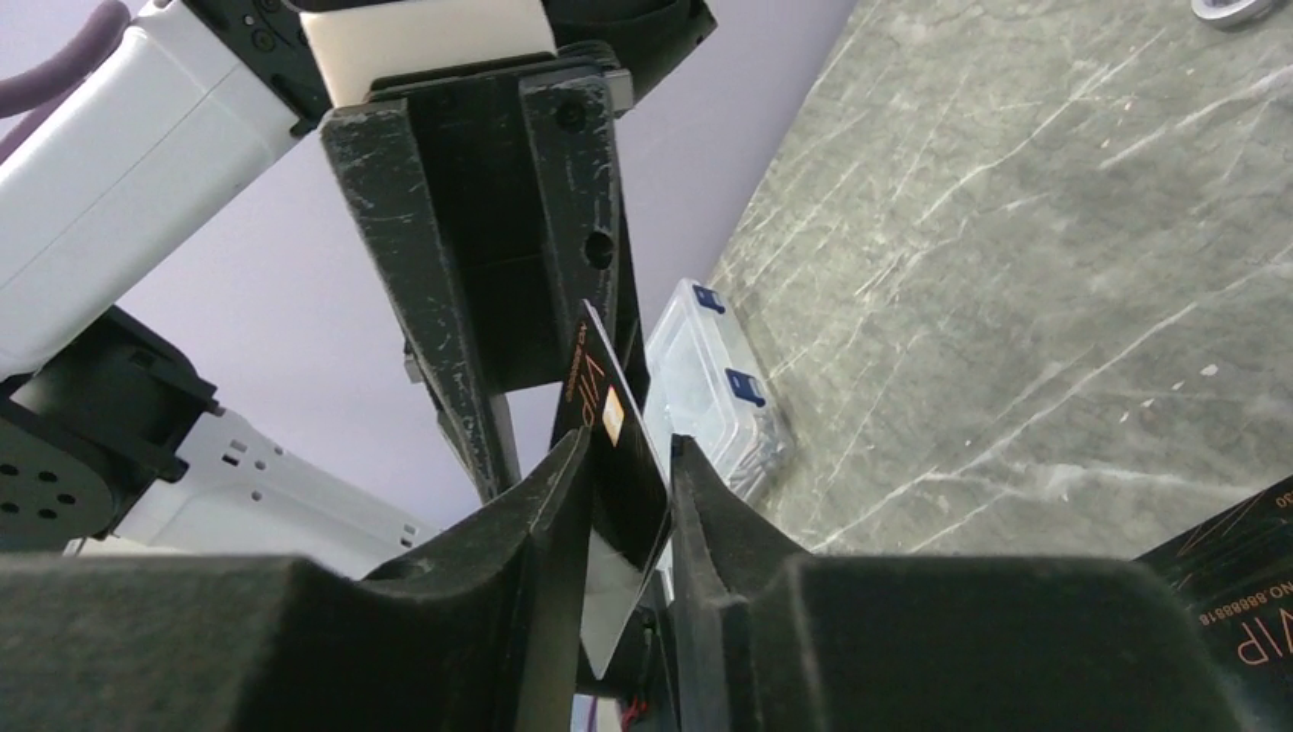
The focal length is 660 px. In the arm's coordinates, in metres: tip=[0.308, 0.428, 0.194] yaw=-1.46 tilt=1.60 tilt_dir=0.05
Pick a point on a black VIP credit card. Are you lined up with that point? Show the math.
Black VIP credit card: pixel (599, 404)
Where the gripper would land, going straight down: (1148, 604)
Gap right in the image ≈ 0.003 m
Gap up in the image ≈ 0.006 m
Image right, in the arm's axes = (cos(yaw), sin(yaw)) = (cos(-1.46), sin(-1.46)) = (0.111, -0.994)
Image up, in the arm's axes = (-sin(yaw), cos(yaw)) = (0.994, 0.111)
Move = gap right * image right + gap up * image up = 0.003 * (0.111, -0.994) + 0.006 * (0.994, 0.111) = (0.006, -0.002) m
New position = tip + move = (0.308, 0.428) + (0.006, -0.002) = (0.314, 0.426) m
Distance to move = sqrt(0.006^2 + (-0.002)^2) = 0.006 m
Lined up (within 0.02 m)? 0.006 < 0.02, so yes
